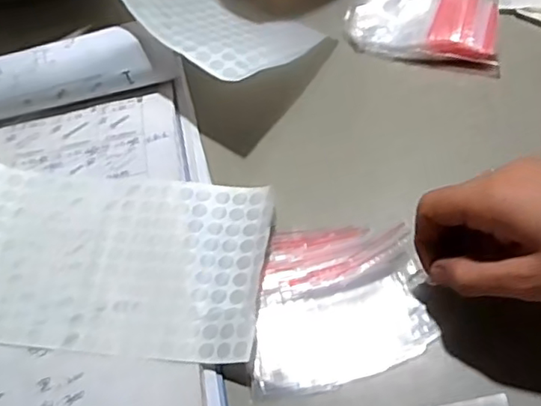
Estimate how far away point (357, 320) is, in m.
0.350
